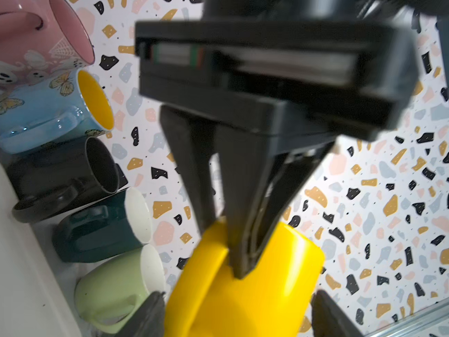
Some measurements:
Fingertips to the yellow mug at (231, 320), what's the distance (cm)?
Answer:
roughly 2.9 centimeters
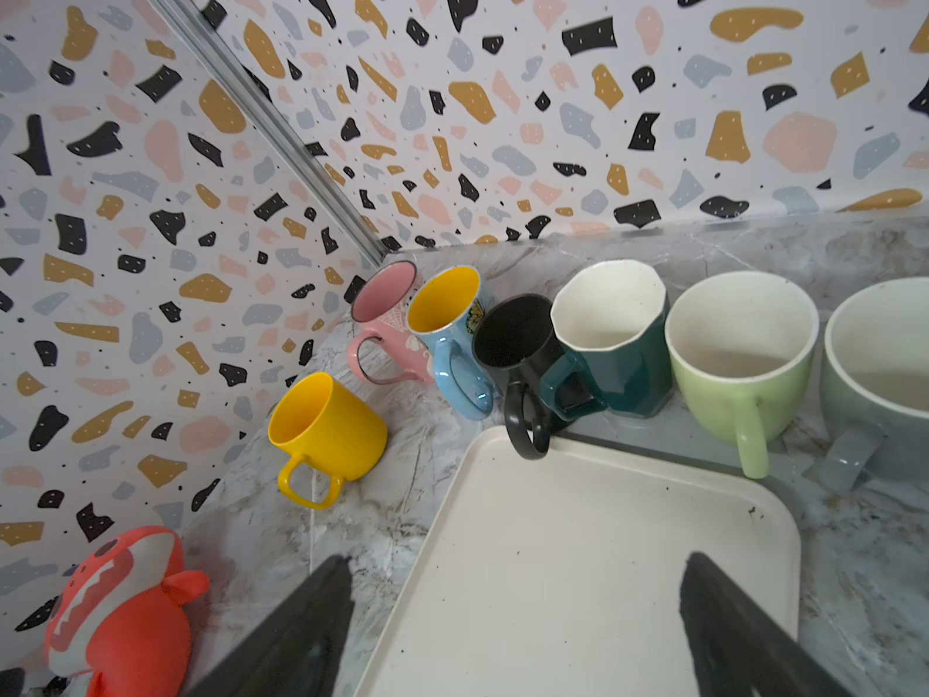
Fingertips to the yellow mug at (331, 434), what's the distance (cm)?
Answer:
roughly 35.6 centimeters
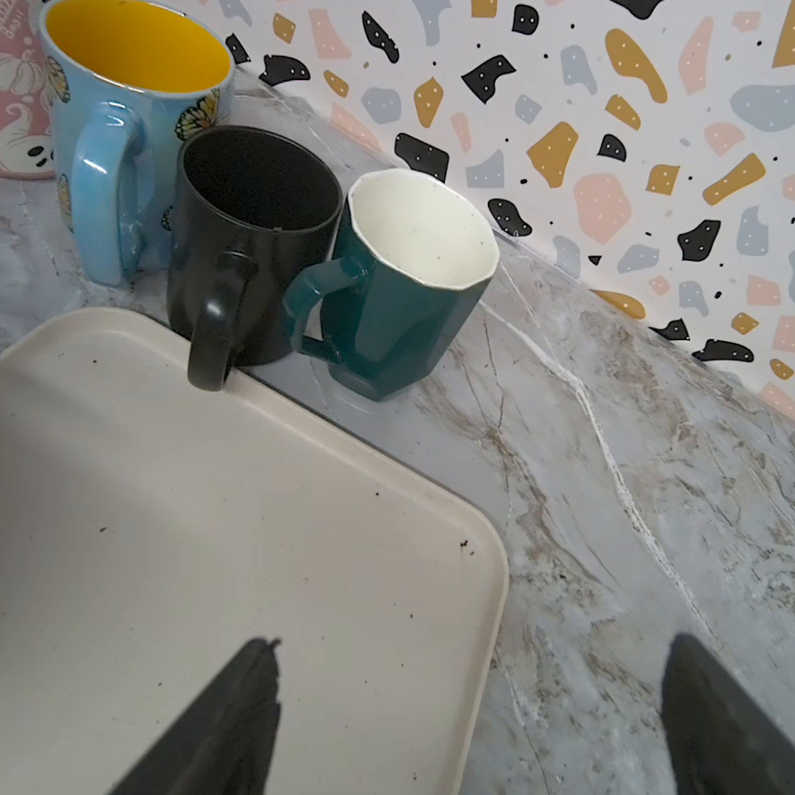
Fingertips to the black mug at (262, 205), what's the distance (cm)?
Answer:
roughly 29.3 centimeters
